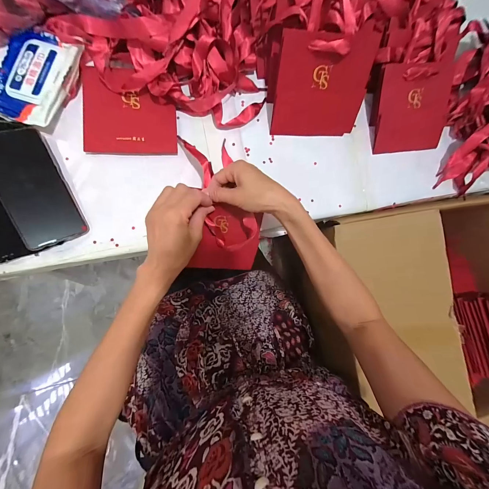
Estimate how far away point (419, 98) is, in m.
0.396
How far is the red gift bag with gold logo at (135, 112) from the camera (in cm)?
37.7
